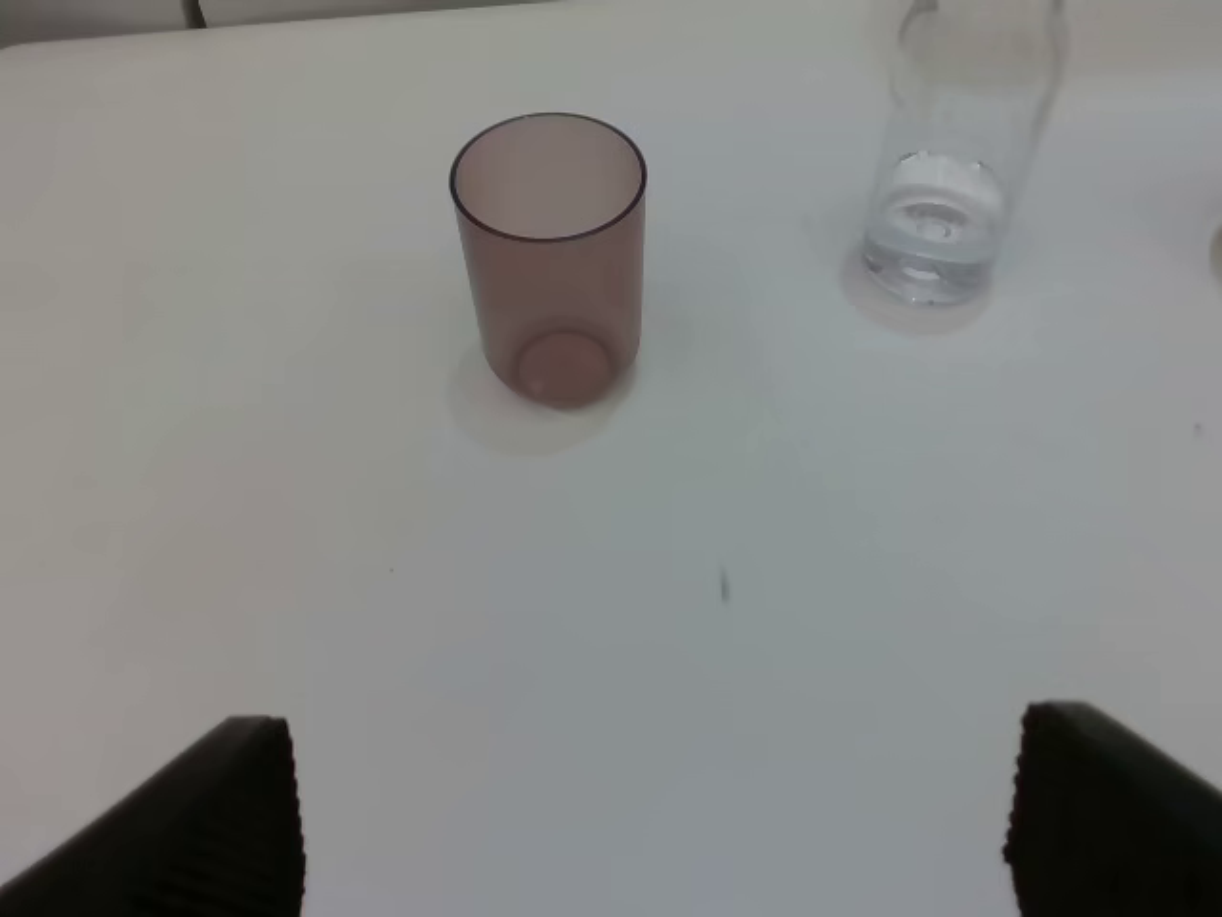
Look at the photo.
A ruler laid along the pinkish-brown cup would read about 11 cm.
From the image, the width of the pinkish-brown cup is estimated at 7 cm.
